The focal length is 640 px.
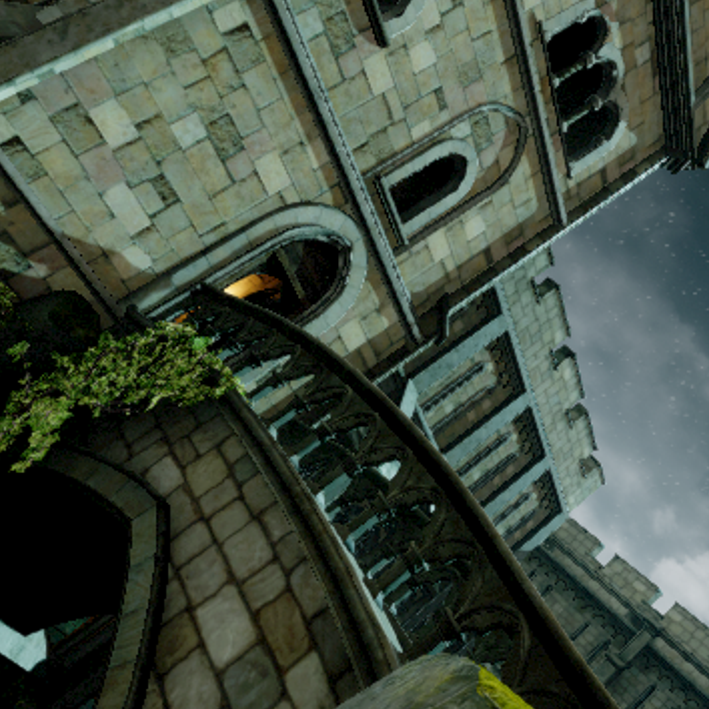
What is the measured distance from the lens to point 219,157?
10328 millimetres

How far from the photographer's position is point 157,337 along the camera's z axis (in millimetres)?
8907

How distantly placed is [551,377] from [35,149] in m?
15.9

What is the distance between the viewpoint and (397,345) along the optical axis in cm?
1353

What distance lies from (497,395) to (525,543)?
22.5 feet

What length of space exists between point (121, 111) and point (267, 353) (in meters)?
4.23

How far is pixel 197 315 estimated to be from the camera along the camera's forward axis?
10.1m

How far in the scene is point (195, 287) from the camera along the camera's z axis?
10716 millimetres

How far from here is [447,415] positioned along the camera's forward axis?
1901 cm

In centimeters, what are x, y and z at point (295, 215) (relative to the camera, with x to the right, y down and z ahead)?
(-99, -245, 1125)

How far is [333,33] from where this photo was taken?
10.6 m

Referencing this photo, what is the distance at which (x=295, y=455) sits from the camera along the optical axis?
6844 millimetres

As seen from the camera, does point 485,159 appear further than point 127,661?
Yes

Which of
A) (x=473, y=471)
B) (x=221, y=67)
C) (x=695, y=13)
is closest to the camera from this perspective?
(x=221, y=67)

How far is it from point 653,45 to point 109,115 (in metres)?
11.8

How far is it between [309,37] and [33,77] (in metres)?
4.18

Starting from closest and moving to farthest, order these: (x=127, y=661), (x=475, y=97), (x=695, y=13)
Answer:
(x=127, y=661) < (x=475, y=97) < (x=695, y=13)

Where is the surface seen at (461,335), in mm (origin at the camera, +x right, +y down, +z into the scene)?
(3095, -565, 18013)

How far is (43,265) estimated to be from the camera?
9.79 metres

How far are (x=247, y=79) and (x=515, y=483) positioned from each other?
16057mm

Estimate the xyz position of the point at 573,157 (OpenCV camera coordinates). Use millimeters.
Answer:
(5030, -4513, 14171)

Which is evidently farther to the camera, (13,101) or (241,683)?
(13,101)

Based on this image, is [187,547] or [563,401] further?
[563,401]
